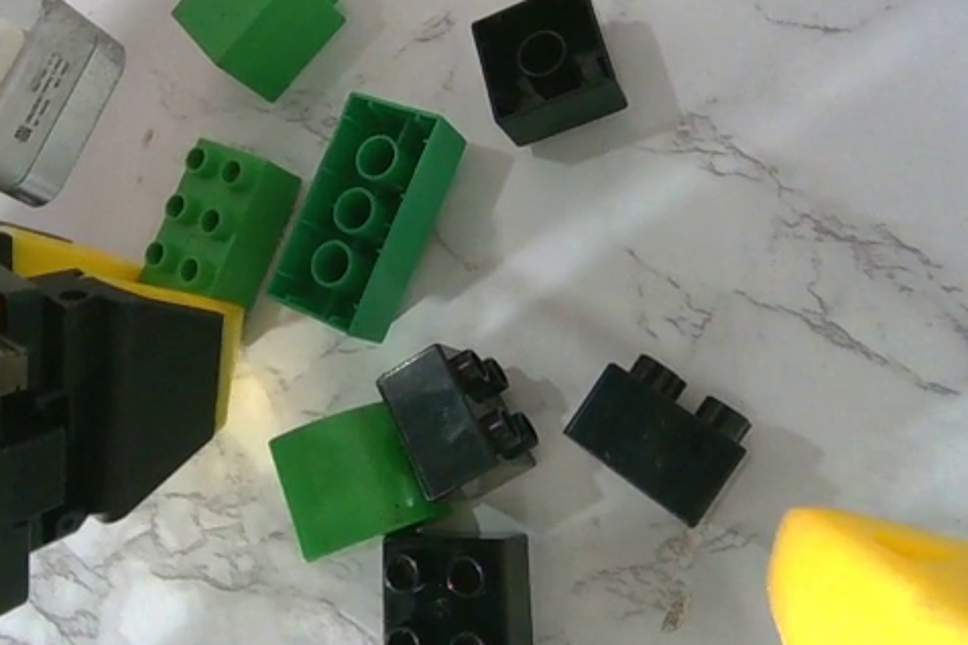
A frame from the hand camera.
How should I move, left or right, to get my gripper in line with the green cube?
That's left.

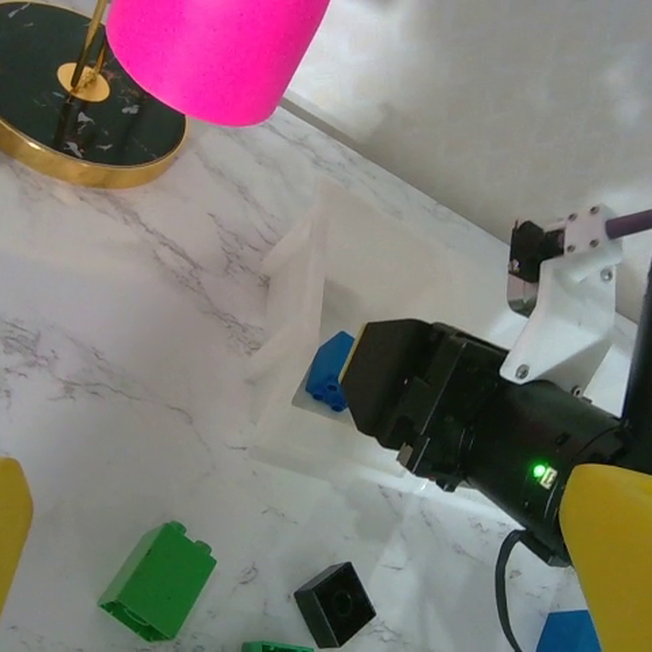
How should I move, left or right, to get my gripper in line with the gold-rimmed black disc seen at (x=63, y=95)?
That's left.

